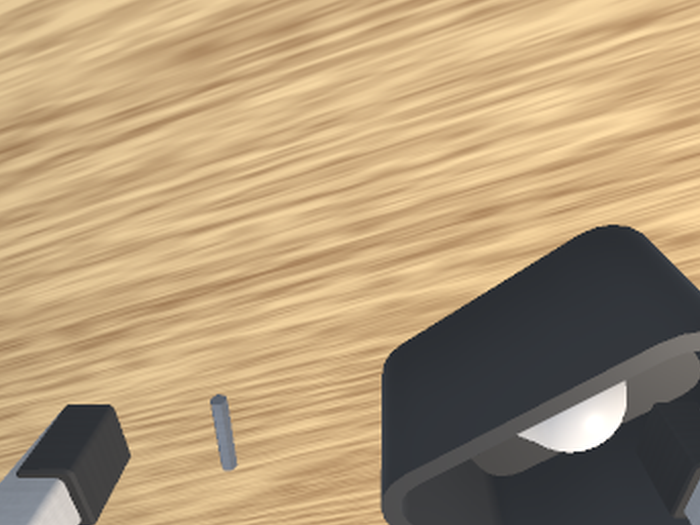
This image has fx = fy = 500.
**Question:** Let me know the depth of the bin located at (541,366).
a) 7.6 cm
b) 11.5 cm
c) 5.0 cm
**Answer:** b) 11.5 cm

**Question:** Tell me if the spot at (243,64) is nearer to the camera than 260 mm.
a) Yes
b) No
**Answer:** a) Yes

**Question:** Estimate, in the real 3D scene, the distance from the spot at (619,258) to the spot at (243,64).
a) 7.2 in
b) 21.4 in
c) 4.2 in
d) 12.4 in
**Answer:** c) 4.2 in

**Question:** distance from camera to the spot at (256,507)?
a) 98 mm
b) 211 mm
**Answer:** b) 211 mm

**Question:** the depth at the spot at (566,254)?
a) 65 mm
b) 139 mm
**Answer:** b) 139 mm

